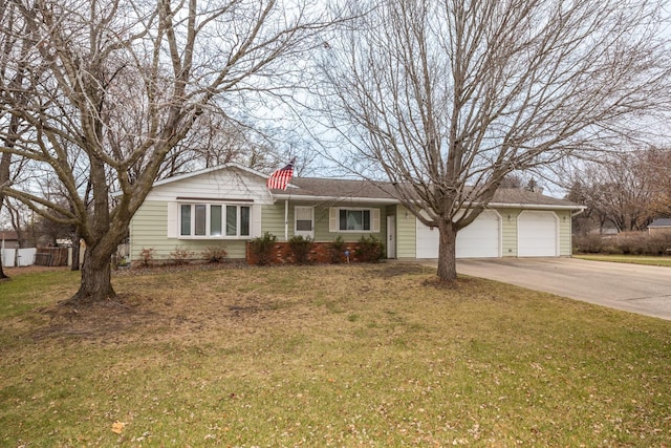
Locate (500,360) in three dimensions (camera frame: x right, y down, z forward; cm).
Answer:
(207, 171, 454)

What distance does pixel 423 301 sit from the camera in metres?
7.55

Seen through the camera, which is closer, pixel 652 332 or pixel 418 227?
pixel 652 332

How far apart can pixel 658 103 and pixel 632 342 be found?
393 cm

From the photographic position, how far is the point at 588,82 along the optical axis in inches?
256

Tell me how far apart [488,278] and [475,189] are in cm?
350

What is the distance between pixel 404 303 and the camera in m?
7.45

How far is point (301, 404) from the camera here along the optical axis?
3.45 meters

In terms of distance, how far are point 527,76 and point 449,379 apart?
5.81m

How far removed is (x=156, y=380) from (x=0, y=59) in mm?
4509

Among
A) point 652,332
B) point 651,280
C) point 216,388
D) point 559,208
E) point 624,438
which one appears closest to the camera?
point 624,438

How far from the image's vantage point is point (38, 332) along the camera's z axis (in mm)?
5609

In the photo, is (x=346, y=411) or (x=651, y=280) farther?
(x=651, y=280)

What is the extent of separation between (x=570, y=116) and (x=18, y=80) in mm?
9804

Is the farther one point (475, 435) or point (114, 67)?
point (114, 67)

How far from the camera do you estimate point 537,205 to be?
53.0ft

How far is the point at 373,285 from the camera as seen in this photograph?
30.1 feet

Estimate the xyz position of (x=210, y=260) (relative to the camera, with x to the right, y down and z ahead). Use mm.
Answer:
(-4650, 1362, 13438)

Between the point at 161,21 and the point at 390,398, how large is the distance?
5.77 meters

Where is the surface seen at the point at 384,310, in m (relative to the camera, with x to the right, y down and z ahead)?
(0.95, 1.67, 7.04)

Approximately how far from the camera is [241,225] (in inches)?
552

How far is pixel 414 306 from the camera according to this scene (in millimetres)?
7191

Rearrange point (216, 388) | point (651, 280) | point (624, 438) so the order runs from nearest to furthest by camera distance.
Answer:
point (624, 438)
point (216, 388)
point (651, 280)
